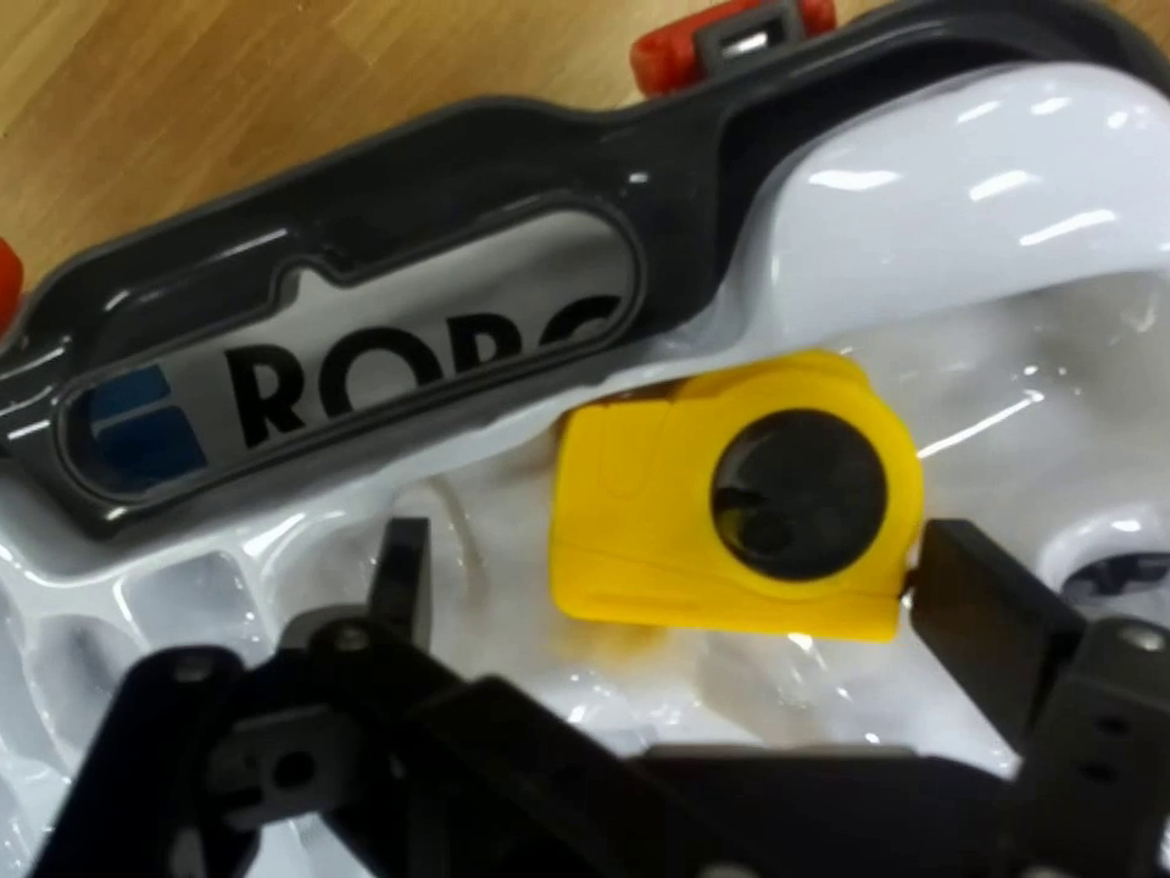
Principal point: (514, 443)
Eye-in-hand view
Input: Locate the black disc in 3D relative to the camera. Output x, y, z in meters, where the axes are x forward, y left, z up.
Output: (0.159, -0.052, -0.008)
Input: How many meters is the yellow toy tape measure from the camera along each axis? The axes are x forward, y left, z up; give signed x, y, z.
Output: (0.160, -0.041, -0.006)
